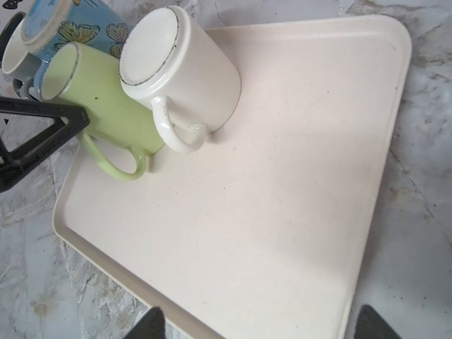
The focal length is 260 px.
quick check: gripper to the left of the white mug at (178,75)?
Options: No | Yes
No
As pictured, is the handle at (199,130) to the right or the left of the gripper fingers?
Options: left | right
left
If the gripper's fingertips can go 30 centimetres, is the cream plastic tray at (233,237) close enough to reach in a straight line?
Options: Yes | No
Yes
